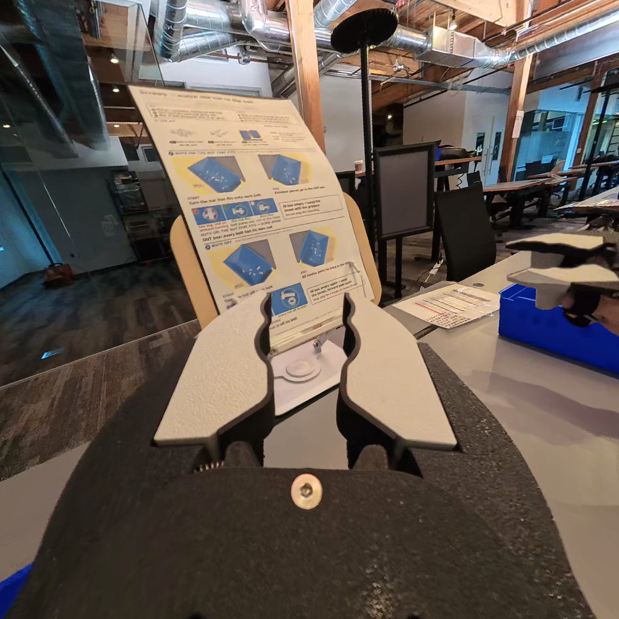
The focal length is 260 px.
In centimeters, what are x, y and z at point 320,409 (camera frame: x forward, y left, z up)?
(45.3, -1.9, -17.5)

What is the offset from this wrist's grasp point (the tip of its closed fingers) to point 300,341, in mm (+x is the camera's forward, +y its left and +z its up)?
(255, 13, -58)

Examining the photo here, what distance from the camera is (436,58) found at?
4.07 meters

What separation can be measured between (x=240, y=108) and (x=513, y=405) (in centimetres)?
66.3

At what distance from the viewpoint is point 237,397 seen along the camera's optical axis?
2.83 inches

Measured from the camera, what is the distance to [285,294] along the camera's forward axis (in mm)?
409

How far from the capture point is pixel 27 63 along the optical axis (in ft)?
10.96

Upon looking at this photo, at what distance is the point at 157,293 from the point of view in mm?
3799

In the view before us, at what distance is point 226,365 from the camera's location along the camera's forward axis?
82 millimetres

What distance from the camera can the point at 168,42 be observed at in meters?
2.40

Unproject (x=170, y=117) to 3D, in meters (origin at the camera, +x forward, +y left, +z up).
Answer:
(0.378, 0.202, 0.279)

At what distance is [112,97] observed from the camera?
4.46 m

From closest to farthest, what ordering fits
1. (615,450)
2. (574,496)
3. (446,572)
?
(446,572) < (574,496) < (615,450)

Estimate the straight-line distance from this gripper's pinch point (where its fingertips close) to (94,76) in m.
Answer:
5.80

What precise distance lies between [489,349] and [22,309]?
18.805 feet

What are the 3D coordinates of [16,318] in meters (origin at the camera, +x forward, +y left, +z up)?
(3.546, 3.999, -0.121)

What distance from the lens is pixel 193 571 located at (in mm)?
40

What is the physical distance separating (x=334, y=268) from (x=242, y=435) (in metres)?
0.41

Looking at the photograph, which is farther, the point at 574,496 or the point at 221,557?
the point at 574,496

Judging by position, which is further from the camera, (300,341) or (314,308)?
(314,308)

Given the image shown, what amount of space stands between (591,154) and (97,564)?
23.057 ft

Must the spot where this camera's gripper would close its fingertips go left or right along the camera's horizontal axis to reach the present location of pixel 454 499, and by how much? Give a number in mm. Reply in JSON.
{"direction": "right", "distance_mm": 29}

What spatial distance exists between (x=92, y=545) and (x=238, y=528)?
2.6cm

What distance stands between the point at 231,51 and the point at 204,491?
15.453 ft

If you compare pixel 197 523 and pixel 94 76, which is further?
pixel 94 76

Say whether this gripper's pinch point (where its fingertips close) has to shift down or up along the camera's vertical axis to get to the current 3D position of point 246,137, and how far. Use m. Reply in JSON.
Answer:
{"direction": "up", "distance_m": 0.272}

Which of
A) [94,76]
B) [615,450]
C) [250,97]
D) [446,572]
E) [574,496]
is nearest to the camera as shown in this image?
[446,572]
